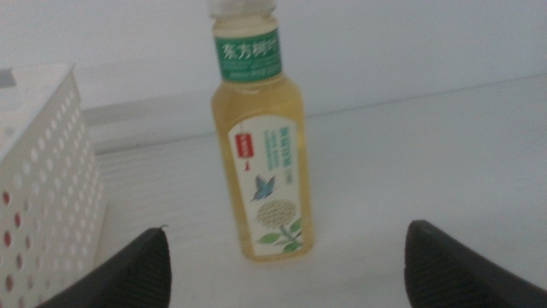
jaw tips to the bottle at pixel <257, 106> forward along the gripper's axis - 0.12 m
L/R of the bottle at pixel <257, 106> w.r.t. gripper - left
